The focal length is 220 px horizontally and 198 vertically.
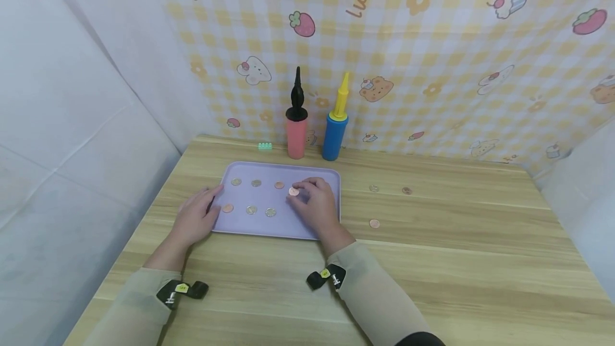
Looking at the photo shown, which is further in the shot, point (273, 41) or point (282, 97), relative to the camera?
point (282, 97)

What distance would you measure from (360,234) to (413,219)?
14.5cm

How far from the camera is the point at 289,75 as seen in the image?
0.48m

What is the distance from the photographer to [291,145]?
1.997 feet

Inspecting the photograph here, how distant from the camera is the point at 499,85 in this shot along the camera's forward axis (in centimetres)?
48.4

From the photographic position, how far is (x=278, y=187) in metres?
0.58

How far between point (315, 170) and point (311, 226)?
0.20m

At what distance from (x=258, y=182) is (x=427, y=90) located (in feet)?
1.49

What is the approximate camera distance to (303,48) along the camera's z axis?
42.1cm

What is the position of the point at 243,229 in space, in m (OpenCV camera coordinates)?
(-0.152, 0.142, 0.506)

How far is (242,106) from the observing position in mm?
573

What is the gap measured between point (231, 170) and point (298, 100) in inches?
10.72

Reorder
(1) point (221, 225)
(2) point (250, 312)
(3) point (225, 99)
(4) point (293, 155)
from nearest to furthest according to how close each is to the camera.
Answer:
(2) point (250, 312), (1) point (221, 225), (3) point (225, 99), (4) point (293, 155)

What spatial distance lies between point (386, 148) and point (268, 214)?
40.3 cm

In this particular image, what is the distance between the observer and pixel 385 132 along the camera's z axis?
23.77 inches

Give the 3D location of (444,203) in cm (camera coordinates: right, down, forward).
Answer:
(34.9, 8.7, 58.4)

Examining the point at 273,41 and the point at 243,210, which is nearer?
the point at 273,41

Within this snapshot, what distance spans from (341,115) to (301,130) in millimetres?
107

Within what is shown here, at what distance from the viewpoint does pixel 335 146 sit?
1.990 ft

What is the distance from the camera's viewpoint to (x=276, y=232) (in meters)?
0.51

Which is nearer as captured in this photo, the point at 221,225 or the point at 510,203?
the point at 221,225

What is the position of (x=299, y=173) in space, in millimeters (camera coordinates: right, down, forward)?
(-30, 1, 608)

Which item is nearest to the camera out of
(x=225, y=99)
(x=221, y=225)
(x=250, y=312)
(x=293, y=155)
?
(x=250, y=312)
